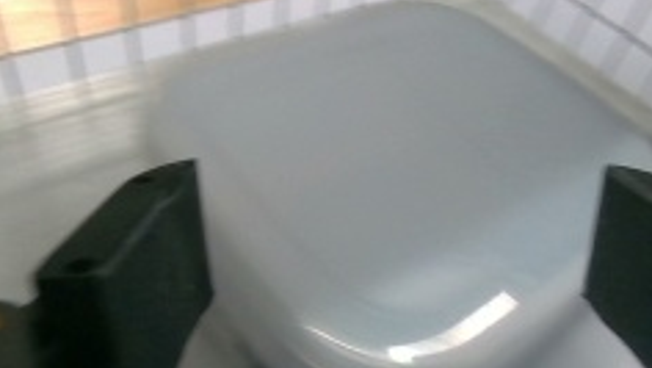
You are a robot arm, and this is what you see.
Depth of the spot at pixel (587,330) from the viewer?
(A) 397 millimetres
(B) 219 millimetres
(B)

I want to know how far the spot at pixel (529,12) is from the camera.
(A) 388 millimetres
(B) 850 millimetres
(A)

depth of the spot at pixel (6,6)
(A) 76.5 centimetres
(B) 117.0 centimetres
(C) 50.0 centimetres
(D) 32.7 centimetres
(D)

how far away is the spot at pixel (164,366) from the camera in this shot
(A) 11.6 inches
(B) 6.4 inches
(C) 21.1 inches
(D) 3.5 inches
(D)

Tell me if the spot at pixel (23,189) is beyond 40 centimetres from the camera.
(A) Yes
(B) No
(B)

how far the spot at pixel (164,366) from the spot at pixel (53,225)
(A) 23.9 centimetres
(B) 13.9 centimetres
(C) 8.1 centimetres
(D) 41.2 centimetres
(B)

